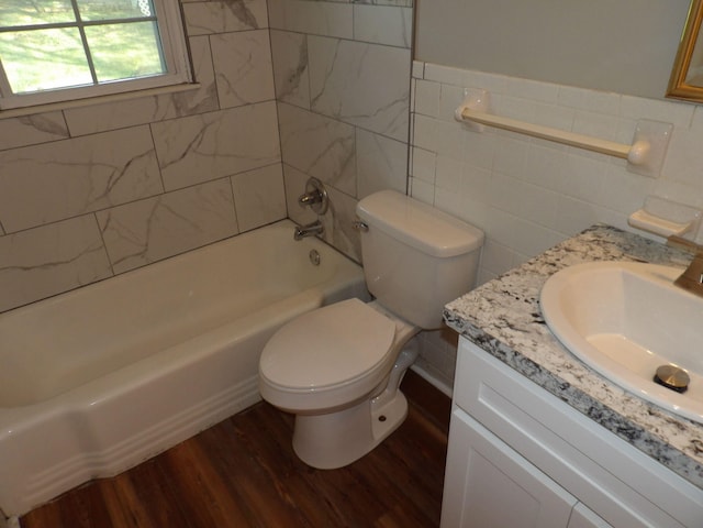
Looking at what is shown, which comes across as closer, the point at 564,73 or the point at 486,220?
the point at 564,73

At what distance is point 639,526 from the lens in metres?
0.82

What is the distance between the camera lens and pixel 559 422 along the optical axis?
0.89 m

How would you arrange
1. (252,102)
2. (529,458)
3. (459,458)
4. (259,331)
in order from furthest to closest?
(252,102) → (259,331) → (459,458) → (529,458)

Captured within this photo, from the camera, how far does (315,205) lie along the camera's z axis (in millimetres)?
2271

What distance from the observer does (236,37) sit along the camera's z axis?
6.83ft

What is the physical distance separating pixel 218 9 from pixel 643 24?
1.54 meters

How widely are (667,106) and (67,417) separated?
70.1 inches

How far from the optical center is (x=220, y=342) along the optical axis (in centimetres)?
179

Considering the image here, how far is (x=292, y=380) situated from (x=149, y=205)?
109cm

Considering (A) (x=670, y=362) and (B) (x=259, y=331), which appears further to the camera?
(B) (x=259, y=331)

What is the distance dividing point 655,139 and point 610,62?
190 mm

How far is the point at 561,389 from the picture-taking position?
2.71ft

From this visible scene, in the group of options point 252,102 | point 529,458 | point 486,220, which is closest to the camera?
point 529,458

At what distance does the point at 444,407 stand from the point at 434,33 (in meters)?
1.30

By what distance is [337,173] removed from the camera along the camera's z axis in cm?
208

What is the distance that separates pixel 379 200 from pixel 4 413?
51.8 inches

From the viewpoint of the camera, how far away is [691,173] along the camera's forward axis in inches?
41.7

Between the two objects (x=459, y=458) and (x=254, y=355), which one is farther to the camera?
(x=254, y=355)

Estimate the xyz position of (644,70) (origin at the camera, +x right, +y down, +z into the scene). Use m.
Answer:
(0.60, -0.39, 1.06)

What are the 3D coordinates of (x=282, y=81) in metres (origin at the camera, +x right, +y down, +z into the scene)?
(-0.29, -0.77, 2.20)

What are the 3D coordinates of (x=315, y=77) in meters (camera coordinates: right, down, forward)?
(-0.14, -0.71, 1.99)

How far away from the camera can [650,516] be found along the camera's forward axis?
806mm
